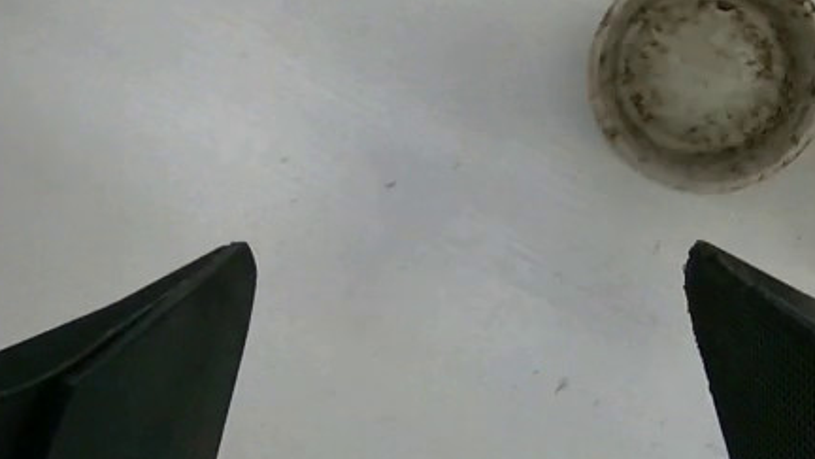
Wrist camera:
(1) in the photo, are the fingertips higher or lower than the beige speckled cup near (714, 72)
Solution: The fingertips are lower in the photo.
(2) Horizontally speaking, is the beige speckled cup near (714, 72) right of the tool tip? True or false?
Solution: true
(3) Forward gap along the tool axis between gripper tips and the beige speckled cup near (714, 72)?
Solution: In the pointing direction, the distance still to close between the jaws and the beige speckled cup near (714, 72) is 92 mm.
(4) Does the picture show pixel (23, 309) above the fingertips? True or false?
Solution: False.
